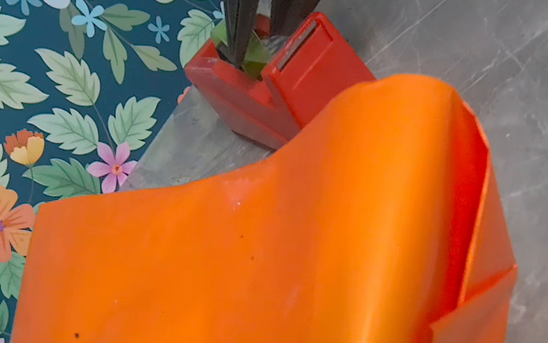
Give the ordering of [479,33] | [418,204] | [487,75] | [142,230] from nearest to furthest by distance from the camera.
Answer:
[418,204] < [142,230] < [487,75] < [479,33]

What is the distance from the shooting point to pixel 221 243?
0.139 metres

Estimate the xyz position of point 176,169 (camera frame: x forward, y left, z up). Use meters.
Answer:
(0.450, 0.096, -0.001)

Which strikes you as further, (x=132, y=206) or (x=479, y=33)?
(x=479, y=33)

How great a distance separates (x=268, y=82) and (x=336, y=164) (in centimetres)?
15.3

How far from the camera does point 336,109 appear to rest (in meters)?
0.117

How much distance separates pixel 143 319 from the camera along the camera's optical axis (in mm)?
140

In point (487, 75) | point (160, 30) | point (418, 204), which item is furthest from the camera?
point (160, 30)

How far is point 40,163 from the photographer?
49.5 cm

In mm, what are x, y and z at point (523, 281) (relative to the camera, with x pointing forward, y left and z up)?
(149, -89, -37)

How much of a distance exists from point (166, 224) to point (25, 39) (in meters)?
0.419

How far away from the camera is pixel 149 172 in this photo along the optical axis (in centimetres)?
49.6

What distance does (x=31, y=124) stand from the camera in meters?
0.494

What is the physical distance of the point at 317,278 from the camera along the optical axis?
90 mm

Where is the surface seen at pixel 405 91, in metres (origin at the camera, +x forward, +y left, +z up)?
(0.098, -0.029, 0.016)

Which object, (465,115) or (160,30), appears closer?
(465,115)

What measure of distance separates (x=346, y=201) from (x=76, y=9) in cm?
52.0

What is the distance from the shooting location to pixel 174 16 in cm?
59.4

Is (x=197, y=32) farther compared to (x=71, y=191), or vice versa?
(x=197, y=32)

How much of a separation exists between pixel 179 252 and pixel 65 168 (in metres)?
0.409

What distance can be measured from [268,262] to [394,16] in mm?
284

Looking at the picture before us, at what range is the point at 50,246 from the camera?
20.7 cm

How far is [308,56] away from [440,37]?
9.9cm
